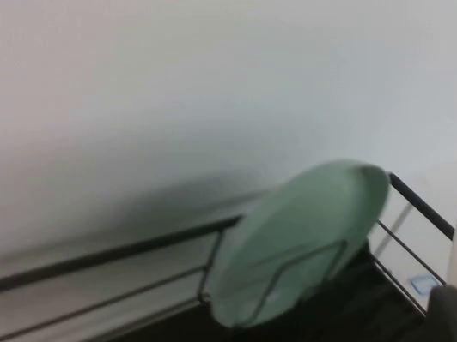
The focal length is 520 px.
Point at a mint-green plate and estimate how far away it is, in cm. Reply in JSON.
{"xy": [297, 243], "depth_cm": 46.3}
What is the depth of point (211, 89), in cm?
38.7
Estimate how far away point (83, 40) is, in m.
0.30
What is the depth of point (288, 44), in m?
0.40
